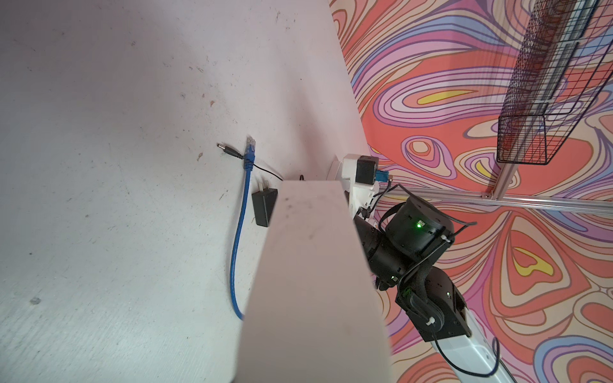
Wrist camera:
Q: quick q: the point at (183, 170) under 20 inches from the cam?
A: Yes
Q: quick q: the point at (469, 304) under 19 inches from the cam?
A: No
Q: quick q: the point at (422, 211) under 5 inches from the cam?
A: No
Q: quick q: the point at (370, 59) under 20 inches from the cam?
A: No
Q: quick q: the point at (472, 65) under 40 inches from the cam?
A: Yes
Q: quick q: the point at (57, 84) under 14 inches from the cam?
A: Yes
